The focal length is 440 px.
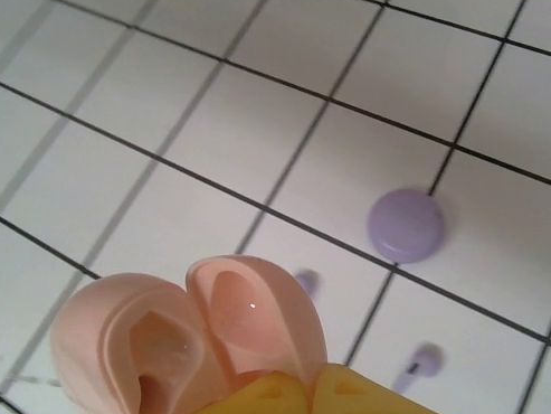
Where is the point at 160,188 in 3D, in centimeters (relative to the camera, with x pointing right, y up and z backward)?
(-8.7, 1.4, -34.2)

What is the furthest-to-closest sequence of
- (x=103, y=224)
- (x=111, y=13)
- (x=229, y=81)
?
(x=111, y=13) → (x=229, y=81) → (x=103, y=224)

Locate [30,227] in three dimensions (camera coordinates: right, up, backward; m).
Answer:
(-0.190, -0.016, -0.352)

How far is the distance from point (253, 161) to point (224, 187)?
2.9 cm

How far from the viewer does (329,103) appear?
0.342 meters

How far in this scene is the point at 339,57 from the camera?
1.170ft

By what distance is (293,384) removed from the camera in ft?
0.260

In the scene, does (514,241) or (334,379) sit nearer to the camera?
(334,379)

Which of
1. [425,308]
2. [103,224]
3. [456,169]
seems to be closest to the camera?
[425,308]

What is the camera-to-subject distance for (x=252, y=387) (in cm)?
7.9

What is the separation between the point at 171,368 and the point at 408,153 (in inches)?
10.55

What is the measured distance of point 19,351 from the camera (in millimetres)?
314

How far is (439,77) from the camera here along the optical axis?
1.088 feet

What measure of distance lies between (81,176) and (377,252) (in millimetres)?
240

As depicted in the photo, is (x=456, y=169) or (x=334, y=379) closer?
(x=334, y=379)

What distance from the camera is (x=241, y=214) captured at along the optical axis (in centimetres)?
32.1

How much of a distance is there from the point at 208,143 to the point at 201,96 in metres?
0.045

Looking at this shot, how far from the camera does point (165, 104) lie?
37.2cm

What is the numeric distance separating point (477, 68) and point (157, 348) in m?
0.330

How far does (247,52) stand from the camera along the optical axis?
0.377m

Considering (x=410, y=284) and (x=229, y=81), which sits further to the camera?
(x=229, y=81)

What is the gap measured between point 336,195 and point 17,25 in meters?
0.359

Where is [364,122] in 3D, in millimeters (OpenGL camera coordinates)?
(67, 63, -329)
